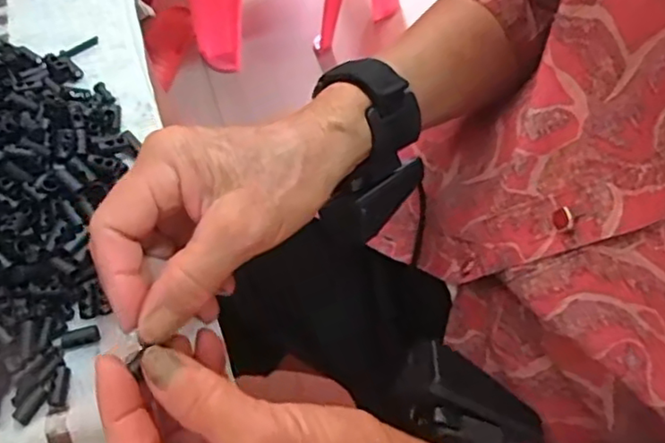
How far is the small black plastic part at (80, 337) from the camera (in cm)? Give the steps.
Endpoints: (59, 343), (100, 333)
Physical size ≈ 2.2 cm
Size in pixels = √((100 − 59)² + (343 − 333)²) = 42 px
Focal length ≈ 620 px
Distance = focal length × physical size ÷ size in pixels = 620 × 2.2 ÷ 42 = 32.5 cm
